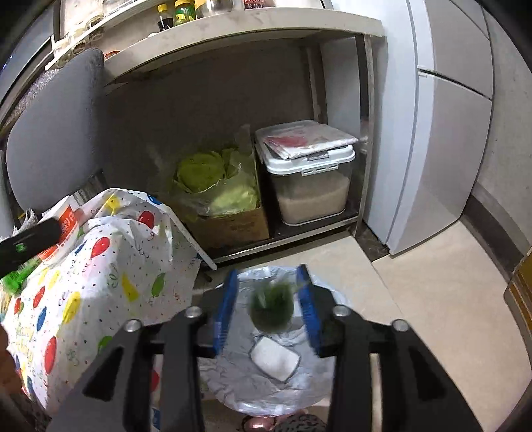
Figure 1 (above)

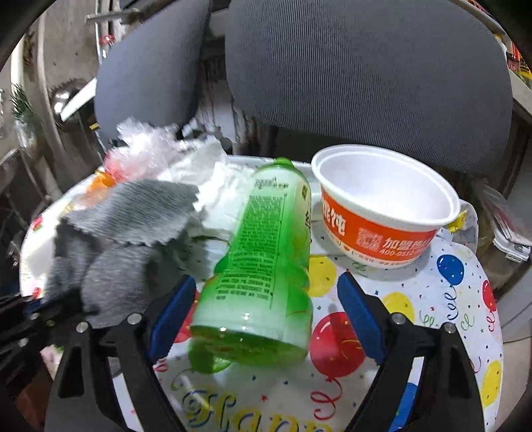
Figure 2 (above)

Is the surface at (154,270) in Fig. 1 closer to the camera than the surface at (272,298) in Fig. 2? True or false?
false
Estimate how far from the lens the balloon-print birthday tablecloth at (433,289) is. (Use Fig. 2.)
approx. 13.7 cm
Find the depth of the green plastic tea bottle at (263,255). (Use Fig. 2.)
approx. 10.7 cm
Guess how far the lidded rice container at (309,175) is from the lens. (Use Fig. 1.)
approx. 55.0 cm
